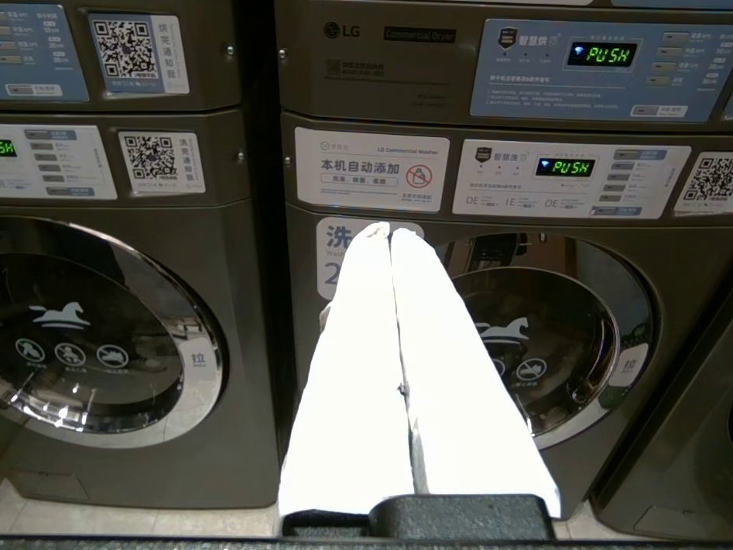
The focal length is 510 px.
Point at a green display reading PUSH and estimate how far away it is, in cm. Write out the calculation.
Location: (553, 167)
Opposite edges: (537, 166), (593, 168)
Apparent size = √((593 - 537)² + (168 - 166)²) = 56 px
Physical size ≈ 7.2 cm
Depth = focal length · physical size / apparent size = 510 · 7.2 / 56 = 65.6 cm
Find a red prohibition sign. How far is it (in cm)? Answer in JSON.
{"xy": [419, 173], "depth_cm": 66.6}
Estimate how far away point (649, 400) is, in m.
1.012
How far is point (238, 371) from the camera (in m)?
0.971
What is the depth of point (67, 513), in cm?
131.1
